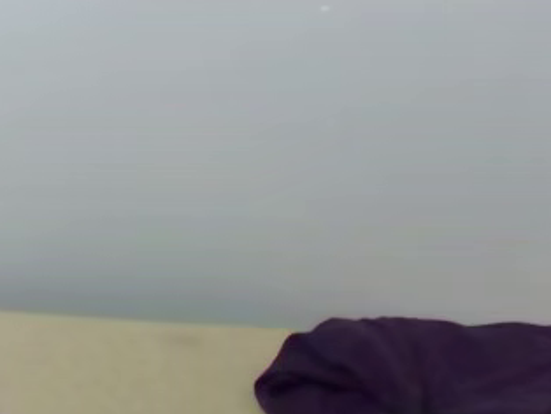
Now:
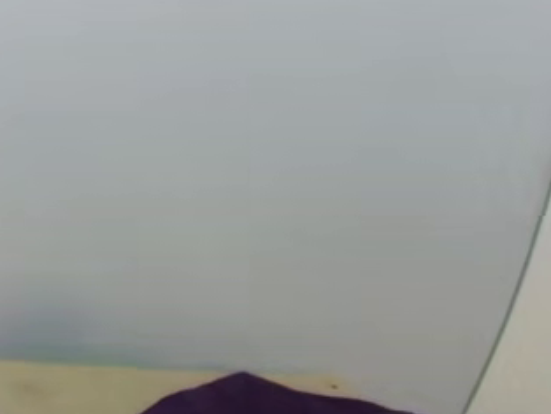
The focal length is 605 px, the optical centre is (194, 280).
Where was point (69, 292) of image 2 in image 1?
[224, 263]
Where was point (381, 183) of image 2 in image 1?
[508, 152]
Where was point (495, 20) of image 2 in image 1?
out of view
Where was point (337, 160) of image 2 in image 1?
[464, 130]
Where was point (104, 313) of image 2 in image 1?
[258, 285]
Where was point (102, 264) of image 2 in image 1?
[255, 234]
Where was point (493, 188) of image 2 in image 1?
out of view
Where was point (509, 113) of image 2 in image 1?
out of view
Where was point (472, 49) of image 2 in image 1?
out of view
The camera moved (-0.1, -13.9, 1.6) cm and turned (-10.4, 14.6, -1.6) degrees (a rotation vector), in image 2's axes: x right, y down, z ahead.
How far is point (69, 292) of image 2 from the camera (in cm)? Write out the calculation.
Match in image 1: (224, 263)
Lens distortion: small
Without the rotation = (224, 263) rotated by (10.4, -14.6, 1.6) degrees = (69, 148)
Parallax in y = 148 − 292 = -144 px
Pixels from centre = 148 − 280 = -132 px
Depth = (focal length × move down − pixels from centre × move ahead) / parallax = (605 × (-13.9) − (-132) × 1.6) / (-144) = (-8409.5 − (-211.2)) / (-144) = -8198.3 / (-144) = 56.9 cm
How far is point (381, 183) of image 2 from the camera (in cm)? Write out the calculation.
Match in image 1: (508, 152)
Lens distortion: too large to triangulate
Depth ≈ 59.5 cm
